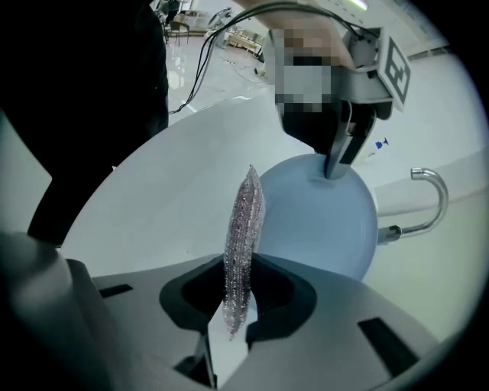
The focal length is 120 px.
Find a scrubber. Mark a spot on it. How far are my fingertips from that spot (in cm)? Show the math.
Where the fingertips would meet: at (234, 249), depth ~ 10.7 cm
Scrubber: at (242, 230), depth ~ 8.8 cm
Ahead = object depth - fingertip depth = 8.8 - 10.7 = -1.9 cm
Right of the fingertips ~ 0.8 cm
Down from the fingertips ~ -2.6 cm
Straight-line distance = sqrt(ahead**2 + right**2 + down**2) = sqrt((-1.9)**2 + 0.8**2 + (-2.6)**2) = 3.3 cm
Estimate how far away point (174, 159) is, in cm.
17.5
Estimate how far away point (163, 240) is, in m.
0.170
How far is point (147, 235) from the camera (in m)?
0.153
